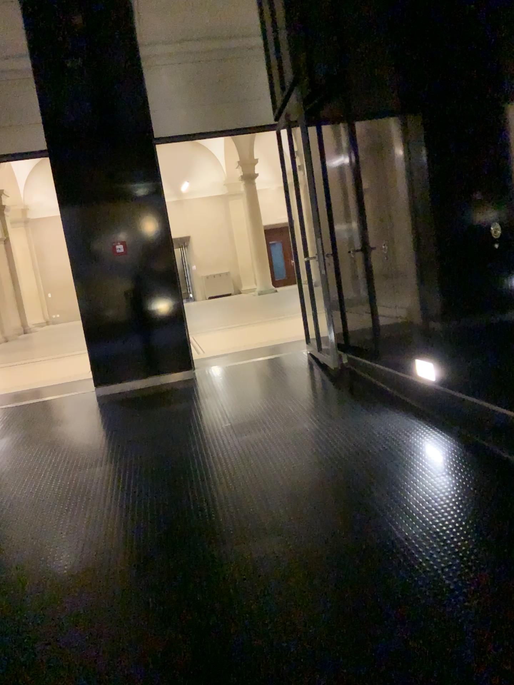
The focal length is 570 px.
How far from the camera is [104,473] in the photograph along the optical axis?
368 centimetres

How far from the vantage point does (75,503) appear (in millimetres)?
3314

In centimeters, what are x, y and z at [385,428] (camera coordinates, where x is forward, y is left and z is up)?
(379, -86, -62)

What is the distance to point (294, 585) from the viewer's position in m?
2.30

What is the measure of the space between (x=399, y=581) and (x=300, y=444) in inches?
59.2

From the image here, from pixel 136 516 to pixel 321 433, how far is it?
134 centimetres

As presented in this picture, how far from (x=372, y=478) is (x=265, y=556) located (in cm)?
84

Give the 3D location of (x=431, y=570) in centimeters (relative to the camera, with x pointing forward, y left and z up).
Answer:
(227, -70, -94)

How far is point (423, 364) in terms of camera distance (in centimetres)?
397

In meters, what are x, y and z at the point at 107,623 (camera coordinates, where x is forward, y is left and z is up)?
(2.25, 0.59, -1.14)

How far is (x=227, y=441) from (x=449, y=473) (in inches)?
58.3

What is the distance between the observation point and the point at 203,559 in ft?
8.50

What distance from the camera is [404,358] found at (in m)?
4.07

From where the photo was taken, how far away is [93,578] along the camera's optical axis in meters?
2.59

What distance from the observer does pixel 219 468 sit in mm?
3541

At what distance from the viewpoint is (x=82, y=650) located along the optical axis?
211 cm
